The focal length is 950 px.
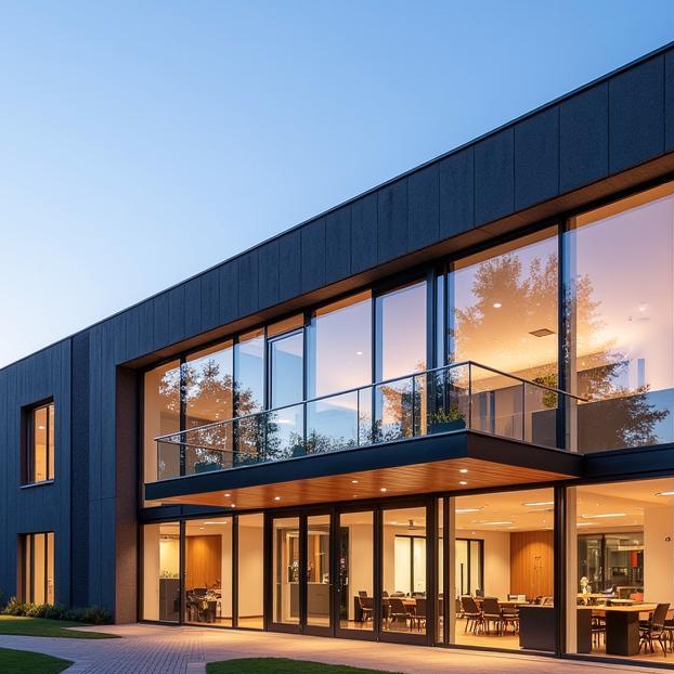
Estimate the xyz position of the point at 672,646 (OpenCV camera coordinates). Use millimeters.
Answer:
(4933, 4551, 13704)

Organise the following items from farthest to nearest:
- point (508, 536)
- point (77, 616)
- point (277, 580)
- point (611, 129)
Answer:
point (77, 616), point (277, 580), point (508, 536), point (611, 129)

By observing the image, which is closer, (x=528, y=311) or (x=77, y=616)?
(x=528, y=311)

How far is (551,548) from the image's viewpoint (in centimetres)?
1564

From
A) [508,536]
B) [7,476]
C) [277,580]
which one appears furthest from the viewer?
[7,476]

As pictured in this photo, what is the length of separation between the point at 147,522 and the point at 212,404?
4.11m

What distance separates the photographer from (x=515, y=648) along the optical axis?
15.7m

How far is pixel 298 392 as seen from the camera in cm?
2034

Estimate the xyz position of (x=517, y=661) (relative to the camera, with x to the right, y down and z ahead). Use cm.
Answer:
(279, 501, 1445)

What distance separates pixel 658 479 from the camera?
13.7 metres

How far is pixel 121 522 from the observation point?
25044 mm

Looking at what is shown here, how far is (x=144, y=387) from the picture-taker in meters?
26.0

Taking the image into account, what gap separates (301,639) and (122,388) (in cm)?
984

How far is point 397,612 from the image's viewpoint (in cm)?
1769

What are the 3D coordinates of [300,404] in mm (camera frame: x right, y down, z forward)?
(-667, 1258, 17532)

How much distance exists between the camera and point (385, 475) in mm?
15420

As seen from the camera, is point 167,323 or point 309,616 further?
point 167,323

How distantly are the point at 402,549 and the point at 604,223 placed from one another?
278 inches

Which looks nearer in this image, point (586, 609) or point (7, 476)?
point (586, 609)

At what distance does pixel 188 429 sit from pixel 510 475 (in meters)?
10.6

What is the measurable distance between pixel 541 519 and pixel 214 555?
1003 cm

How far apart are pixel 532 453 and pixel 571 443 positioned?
3.91 feet

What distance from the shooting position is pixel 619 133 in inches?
547
